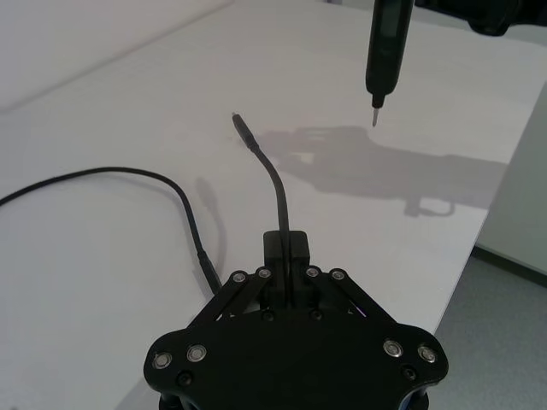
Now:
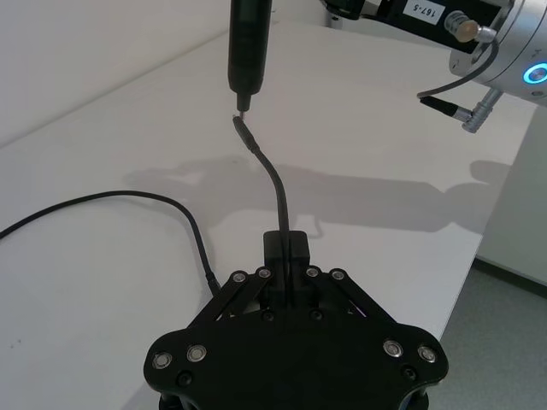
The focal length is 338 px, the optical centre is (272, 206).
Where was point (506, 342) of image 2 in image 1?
[500, 328]
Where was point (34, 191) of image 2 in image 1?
[22, 166]
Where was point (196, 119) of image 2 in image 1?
[192, 95]
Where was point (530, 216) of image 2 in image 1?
[531, 204]
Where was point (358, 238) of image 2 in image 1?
[357, 221]
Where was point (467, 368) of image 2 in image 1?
[460, 353]
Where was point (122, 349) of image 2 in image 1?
[110, 329]
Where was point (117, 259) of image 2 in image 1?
[107, 237]
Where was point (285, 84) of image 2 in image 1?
[286, 61]
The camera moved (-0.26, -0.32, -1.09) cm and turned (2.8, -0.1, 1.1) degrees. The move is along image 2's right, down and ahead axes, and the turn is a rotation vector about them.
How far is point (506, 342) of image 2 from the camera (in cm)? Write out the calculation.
Match in image 1: (500, 328)
Lens distortion: small
Corrected for the turn = (500, 328) rotated by (-2.8, 0.1, -1.1) degrees = (508, 343)
Disparity in x = 508 - 506 = 2 px, too small to triangulate
Depth ~ 98.5 cm
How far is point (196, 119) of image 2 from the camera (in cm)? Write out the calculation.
Match in image 1: (192, 95)
Lens distortion: small
Corrected for the turn = (192, 95) rotated by (-2.8, 0.1, -1.1) degrees = (192, 115)
Disparity in x = 192 - 196 = -4 px, too small to triangulate
Depth ~ 44.4 cm
